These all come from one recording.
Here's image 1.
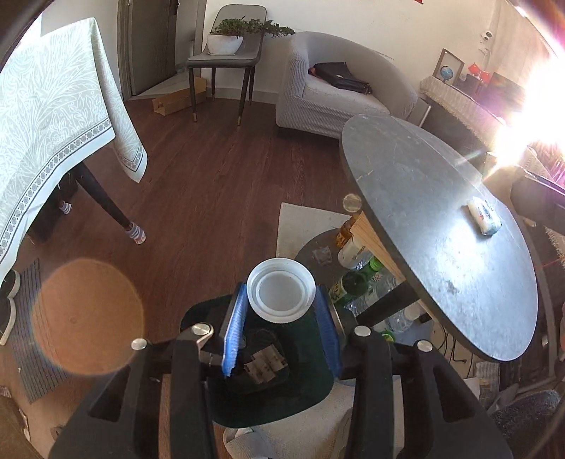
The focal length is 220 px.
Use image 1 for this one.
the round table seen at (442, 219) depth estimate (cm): 19.0
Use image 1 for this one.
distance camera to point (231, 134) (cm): 112.2
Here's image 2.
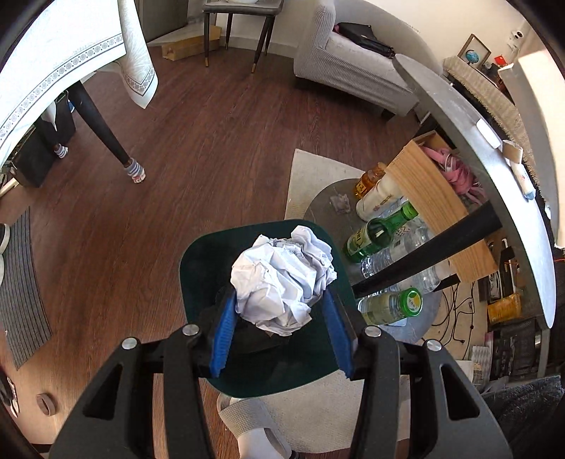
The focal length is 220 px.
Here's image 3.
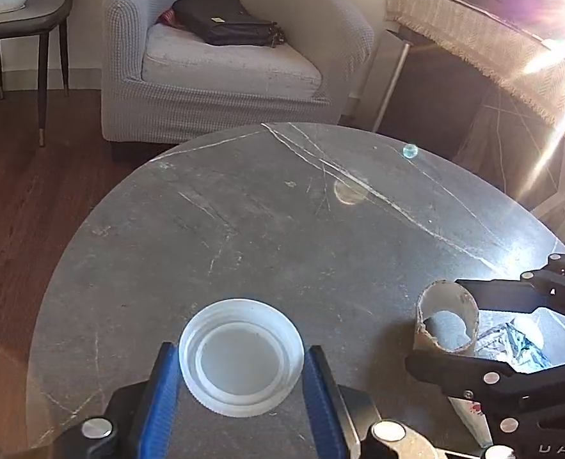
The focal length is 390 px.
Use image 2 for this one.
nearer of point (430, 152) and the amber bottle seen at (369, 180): point (430, 152)
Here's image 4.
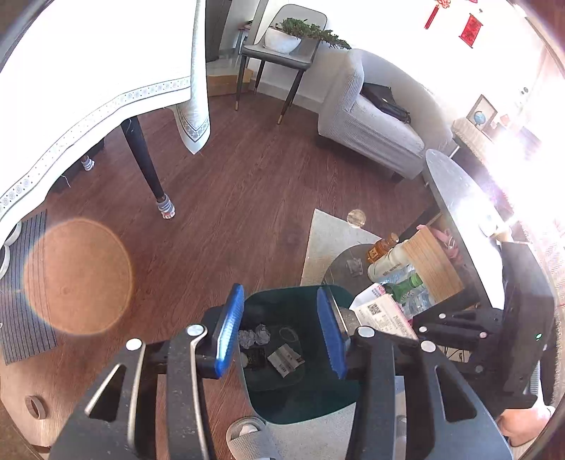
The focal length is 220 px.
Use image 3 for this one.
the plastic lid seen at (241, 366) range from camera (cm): 12.0
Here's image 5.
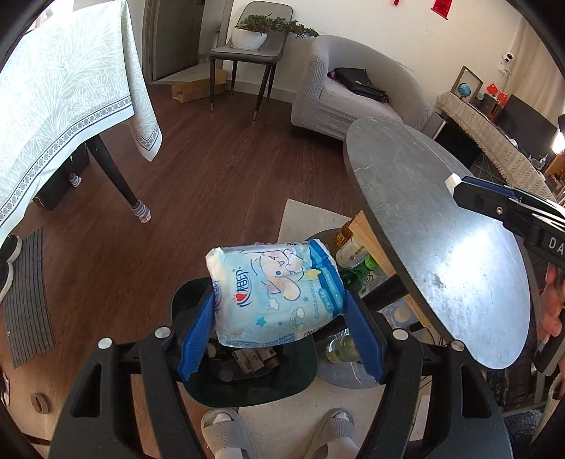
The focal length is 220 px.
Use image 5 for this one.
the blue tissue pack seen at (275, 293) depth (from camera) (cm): 10.5
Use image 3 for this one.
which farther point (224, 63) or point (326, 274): point (224, 63)
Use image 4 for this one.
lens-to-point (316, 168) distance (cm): 105.3
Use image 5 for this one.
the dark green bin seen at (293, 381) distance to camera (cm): 32.7
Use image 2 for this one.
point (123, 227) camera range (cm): 51.3
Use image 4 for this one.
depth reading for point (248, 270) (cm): 65.3
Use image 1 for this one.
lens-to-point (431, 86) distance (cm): 103.7
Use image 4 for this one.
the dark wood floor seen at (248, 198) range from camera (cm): 81.1
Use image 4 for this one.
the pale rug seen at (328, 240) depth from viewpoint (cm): 80.9
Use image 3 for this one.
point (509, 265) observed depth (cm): 29.0
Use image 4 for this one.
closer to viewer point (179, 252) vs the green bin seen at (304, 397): green bin seen at (304, 397)
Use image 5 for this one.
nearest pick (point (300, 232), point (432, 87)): point (300, 232)
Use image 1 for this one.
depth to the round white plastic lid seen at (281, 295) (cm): 12.4
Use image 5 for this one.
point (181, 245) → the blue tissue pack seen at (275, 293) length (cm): 65.0
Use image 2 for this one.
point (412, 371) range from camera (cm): 5.9
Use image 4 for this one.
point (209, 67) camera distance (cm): 165.2
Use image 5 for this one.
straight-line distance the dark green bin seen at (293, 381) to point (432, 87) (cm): 194.1
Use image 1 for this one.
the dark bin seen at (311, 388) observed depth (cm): 32.2
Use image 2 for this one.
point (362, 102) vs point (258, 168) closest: point (258, 168)
